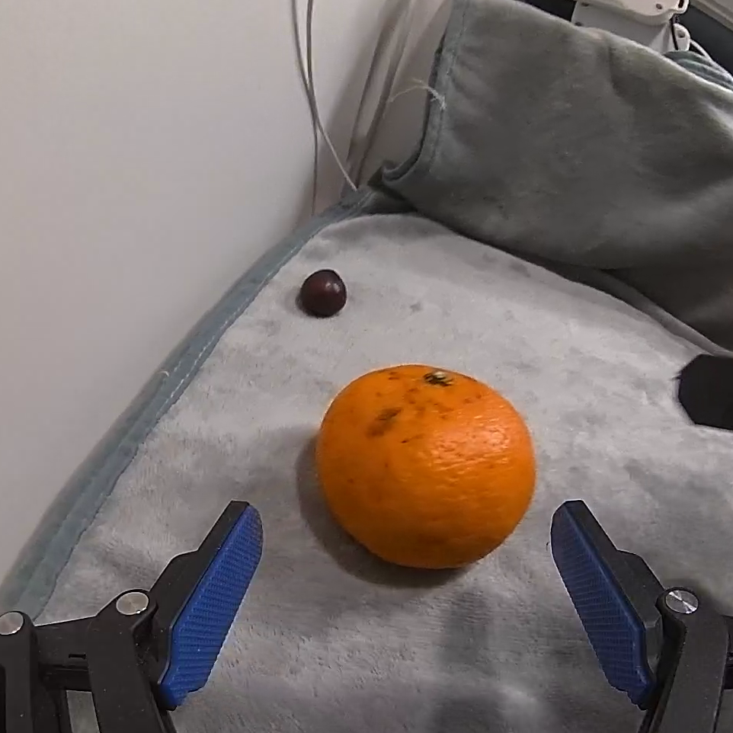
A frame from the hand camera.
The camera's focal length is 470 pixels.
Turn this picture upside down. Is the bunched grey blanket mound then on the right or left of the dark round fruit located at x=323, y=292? left
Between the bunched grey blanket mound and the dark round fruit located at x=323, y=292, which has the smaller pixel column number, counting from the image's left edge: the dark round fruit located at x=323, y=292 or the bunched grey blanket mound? the dark round fruit
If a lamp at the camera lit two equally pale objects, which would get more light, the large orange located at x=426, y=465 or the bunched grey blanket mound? the large orange
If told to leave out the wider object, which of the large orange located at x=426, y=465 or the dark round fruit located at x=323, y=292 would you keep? the dark round fruit
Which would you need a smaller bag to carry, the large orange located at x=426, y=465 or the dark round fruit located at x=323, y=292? the dark round fruit
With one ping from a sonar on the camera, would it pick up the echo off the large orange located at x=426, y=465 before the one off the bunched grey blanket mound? yes
